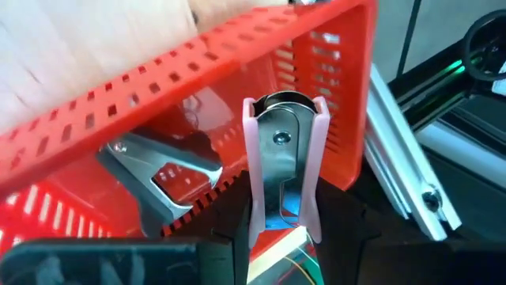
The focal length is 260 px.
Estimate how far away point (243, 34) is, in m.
0.090
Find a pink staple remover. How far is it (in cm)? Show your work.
Pixel: (281, 150)
Opposite edges: (249, 170), (320, 167)
Span in the image = √((320 − 249)² + (170 − 167)²) = 71 px
Real span ≈ 2.2 cm
Distance from the camera = focal length × real span / span in the image = 260 × 2.2 / 71 = 8.1 cm
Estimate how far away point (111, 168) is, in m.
0.116
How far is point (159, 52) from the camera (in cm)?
11.7
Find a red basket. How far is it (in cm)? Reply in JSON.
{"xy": [118, 87], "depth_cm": 9.1}
